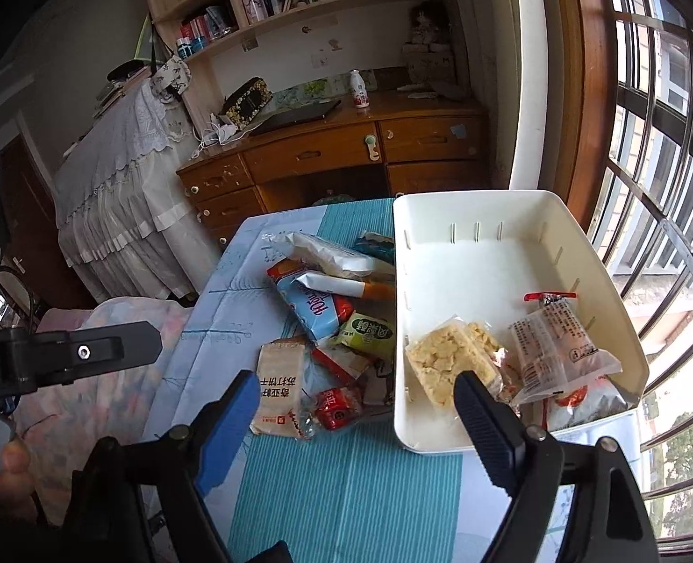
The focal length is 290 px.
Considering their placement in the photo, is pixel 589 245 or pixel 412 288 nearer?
pixel 589 245

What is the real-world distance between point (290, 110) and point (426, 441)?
1224mm

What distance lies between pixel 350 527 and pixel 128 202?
4.779 feet

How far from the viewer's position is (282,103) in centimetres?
124.8

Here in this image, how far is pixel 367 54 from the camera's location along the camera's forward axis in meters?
1.015

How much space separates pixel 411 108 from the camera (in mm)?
769

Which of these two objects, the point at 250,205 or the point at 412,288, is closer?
the point at 412,288

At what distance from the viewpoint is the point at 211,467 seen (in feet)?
0.215

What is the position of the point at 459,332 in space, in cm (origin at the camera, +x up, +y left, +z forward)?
(-4.6, -10.2, 24.1)

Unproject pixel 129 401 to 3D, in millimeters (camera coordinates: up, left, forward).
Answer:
(-270, 515, 482)

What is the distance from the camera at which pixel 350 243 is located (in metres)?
0.478

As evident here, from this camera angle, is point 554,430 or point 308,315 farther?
point 308,315

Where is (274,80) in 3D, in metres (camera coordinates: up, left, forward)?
(1.022, 0.370, 1.151)

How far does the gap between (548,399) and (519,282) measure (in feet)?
0.613

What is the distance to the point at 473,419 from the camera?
88 mm

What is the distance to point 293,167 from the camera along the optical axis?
96.3 cm

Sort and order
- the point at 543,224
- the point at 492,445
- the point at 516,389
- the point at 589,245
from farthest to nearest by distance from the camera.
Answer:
the point at 543,224 → the point at 589,245 → the point at 516,389 → the point at 492,445

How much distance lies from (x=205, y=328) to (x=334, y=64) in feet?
4.258

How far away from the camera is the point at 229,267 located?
0.521 metres

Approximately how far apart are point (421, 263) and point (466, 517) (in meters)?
0.333

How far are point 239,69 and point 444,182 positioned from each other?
1188mm

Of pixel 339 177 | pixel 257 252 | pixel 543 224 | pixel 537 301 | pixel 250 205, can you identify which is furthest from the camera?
pixel 339 177

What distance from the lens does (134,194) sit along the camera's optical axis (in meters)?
0.991
